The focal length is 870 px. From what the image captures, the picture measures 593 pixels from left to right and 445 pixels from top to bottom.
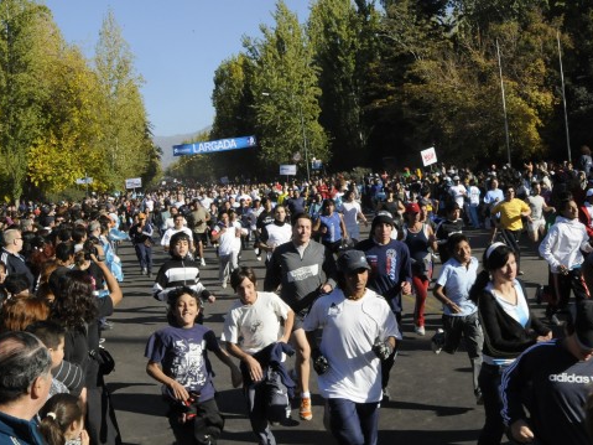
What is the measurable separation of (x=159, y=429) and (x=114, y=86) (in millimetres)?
52399

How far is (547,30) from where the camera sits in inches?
1707

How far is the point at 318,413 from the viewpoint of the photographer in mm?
8138

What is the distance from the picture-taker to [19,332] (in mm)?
3497

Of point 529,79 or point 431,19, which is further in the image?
point 431,19

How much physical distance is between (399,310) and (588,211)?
497 centimetres

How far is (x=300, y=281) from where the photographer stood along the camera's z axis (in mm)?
8752

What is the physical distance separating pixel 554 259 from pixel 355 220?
7738 millimetres

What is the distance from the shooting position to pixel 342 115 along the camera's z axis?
2664 inches

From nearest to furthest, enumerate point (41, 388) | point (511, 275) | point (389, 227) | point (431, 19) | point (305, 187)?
point (41, 388), point (511, 275), point (389, 227), point (305, 187), point (431, 19)

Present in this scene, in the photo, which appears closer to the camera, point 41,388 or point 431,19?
point 41,388

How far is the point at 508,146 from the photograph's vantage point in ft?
130

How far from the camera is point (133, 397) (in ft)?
30.9

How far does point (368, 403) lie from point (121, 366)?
5.92 meters

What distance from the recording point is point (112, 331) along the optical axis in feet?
45.2

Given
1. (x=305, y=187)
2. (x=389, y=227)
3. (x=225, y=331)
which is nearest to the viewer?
(x=225, y=331)

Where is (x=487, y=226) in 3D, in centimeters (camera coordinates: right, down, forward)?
(573, 11, 2616)

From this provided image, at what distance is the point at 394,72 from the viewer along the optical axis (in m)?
57.0

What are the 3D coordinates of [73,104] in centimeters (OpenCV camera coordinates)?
(-1266, -668, 5009)

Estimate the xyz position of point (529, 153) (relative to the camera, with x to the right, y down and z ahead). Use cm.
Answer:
(1183, -352, 4416)

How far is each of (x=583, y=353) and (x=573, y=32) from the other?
45.3 meters

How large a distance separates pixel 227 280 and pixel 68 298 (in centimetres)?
1176

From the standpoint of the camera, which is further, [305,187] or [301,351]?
[305,187]
